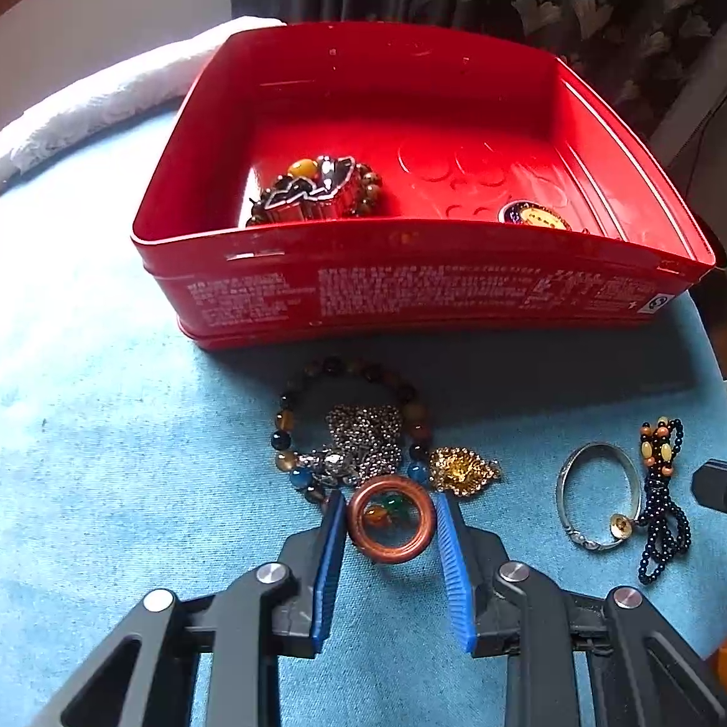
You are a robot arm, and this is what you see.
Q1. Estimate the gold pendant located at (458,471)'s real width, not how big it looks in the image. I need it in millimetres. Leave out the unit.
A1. 19

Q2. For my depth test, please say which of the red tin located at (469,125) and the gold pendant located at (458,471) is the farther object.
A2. red tin

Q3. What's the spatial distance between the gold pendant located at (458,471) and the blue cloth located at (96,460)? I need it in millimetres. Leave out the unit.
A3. 154

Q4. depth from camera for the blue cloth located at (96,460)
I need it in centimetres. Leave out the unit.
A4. 12.8

